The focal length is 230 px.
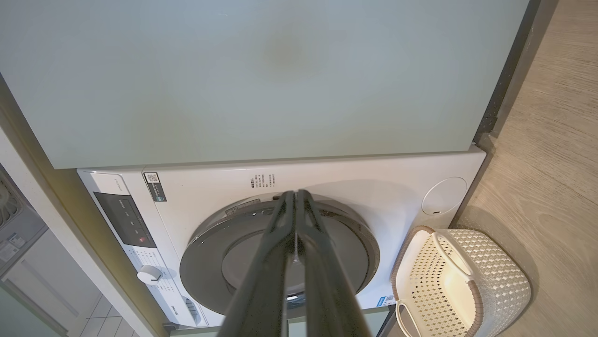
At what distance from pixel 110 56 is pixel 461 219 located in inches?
29.62

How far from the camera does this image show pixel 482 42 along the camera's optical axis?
0.33 meters

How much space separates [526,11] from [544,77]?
120mm

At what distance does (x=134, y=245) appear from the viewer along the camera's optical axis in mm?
472

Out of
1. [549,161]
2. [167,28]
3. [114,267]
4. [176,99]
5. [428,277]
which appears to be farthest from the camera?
[428,277]

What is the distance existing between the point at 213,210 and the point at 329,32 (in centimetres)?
35.8

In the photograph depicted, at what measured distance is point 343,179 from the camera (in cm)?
43.4

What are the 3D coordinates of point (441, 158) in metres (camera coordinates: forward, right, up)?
(0.438, 0.283, 0.020)

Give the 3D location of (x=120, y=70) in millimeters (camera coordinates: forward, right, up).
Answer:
(292, -233, 130)

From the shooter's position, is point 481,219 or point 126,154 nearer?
point 126,154

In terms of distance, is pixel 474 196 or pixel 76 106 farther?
pixel 474 196

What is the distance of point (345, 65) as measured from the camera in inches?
12.87

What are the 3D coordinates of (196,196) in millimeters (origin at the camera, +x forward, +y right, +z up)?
(411, -182, -51)

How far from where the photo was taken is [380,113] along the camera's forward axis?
37.3 centimetres

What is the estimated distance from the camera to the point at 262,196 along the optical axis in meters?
0.43

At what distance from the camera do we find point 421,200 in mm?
493

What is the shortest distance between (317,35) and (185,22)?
16.9cm

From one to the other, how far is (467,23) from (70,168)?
0.69 m

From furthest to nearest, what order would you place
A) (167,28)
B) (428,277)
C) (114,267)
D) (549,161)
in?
(428,277) → (114,267) → (549,161) → (167,28)

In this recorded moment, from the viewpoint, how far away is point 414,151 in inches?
16.57

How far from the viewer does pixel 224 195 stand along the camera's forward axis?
1.370 feet

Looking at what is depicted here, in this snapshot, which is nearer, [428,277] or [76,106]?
[76,106]

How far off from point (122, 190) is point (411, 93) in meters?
0.51
